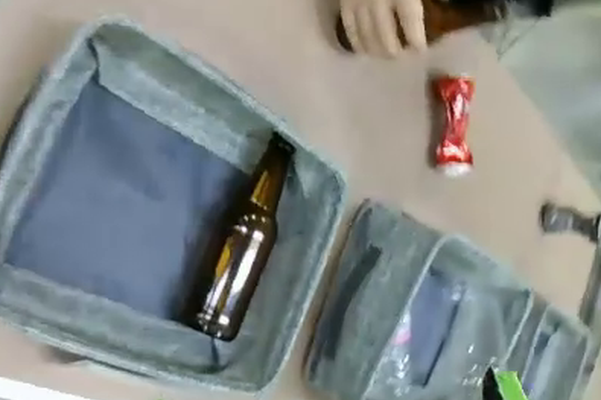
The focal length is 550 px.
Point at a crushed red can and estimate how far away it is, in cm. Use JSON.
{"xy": [457, 90], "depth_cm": 64.7}
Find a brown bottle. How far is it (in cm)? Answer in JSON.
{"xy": [227, 286], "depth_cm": 47.1}
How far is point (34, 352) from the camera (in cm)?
41.2
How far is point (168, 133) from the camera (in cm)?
45.3
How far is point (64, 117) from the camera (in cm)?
39.2
